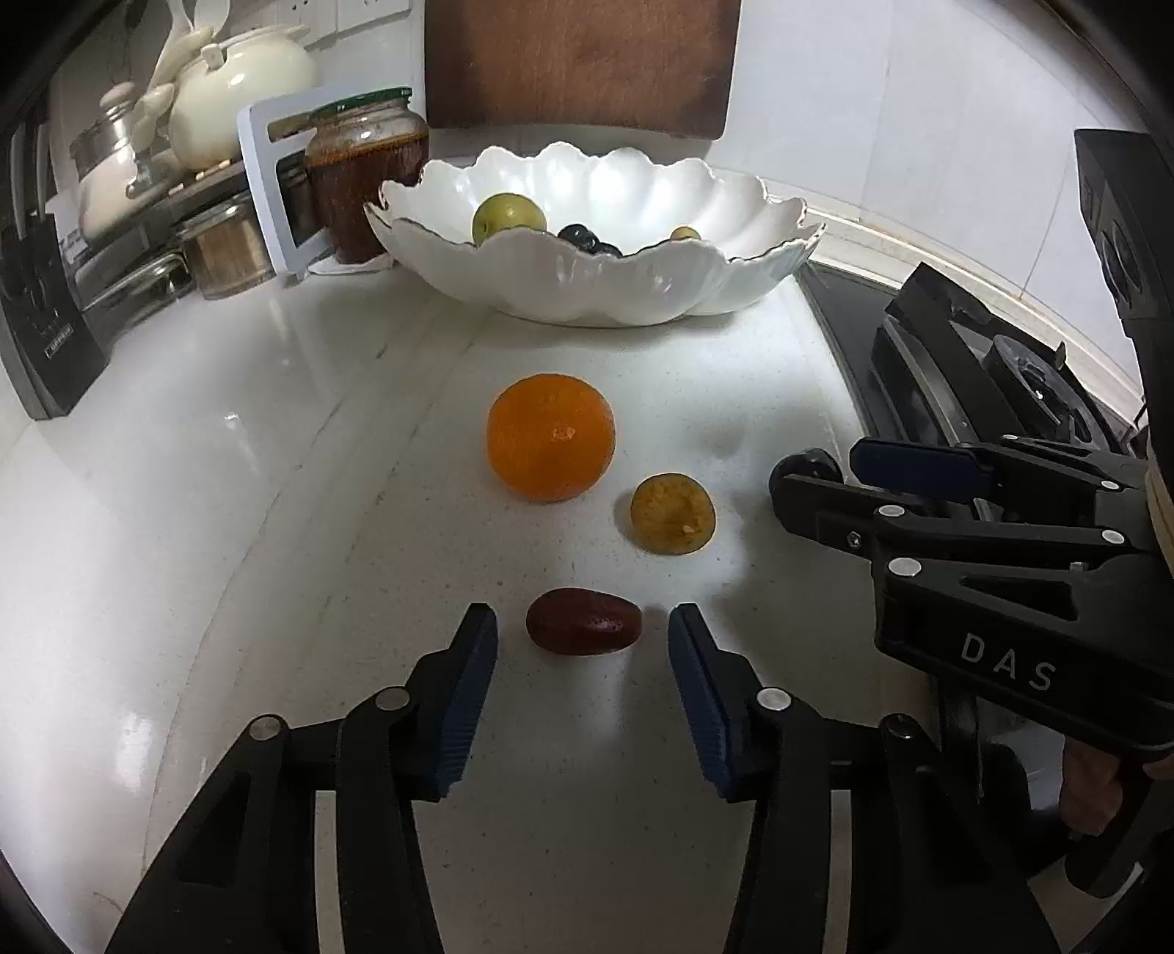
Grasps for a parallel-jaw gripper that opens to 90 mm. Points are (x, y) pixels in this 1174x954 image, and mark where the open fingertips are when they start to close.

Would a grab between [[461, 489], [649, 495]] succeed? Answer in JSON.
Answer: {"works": false, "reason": "blocked"}

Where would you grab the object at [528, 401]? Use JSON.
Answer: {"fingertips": [[463, 465], [641, 457]]}

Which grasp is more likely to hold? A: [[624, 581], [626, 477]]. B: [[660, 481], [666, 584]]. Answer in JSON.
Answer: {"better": "B", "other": "slips"}

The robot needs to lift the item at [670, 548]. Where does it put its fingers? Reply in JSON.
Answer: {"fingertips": [[566, 538], [768, 551]]}

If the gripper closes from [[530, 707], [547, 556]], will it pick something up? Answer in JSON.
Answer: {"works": true}

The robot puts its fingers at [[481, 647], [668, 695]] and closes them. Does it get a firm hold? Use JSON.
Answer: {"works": false, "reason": "slips"}

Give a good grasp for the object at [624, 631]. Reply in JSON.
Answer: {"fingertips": [[583, 572], [583, 692]]}

